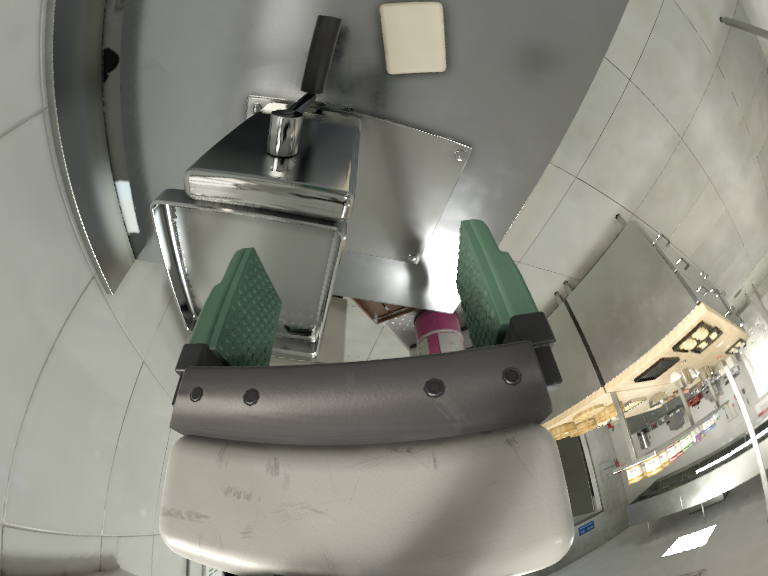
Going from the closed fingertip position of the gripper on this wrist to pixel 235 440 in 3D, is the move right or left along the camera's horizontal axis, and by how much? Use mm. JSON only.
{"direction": "left", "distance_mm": 25}

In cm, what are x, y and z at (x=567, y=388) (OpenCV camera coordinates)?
(113.0, 61.9, 151.9)

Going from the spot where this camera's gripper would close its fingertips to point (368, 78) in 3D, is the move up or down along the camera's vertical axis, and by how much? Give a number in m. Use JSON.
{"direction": "up", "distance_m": 0.239}

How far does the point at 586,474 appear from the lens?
14.067ft

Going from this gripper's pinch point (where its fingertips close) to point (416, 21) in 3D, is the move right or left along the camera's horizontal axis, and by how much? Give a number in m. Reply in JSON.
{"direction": "right", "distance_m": 0.046}

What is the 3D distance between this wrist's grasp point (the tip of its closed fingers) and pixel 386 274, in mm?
400

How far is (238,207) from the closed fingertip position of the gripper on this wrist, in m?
0.107

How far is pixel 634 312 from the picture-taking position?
1158mm

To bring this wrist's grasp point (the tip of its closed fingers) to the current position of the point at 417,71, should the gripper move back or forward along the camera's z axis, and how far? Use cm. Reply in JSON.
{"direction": "forward", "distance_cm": 14.7}

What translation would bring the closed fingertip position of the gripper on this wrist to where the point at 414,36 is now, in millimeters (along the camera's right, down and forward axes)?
(44, -267, 114)

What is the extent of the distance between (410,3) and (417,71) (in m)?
0.086

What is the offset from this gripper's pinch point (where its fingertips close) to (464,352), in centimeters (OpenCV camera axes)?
(2.9, 2.5, -6.4)

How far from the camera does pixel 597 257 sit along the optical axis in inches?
62.70

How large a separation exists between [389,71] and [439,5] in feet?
0.334

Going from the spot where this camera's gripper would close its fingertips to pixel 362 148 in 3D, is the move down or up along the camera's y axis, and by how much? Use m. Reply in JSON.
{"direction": "up", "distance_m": 0.169}

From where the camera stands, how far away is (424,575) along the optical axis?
34mm

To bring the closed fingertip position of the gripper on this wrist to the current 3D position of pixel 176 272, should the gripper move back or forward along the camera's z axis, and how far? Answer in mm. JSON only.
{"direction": "forward", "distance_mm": 94}

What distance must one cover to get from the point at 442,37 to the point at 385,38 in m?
0.064

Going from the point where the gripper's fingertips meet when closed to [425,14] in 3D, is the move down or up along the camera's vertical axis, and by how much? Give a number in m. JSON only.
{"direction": "up", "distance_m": 0.287}

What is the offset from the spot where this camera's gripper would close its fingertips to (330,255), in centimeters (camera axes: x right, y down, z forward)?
(-3.1, -1.5, 9.8)
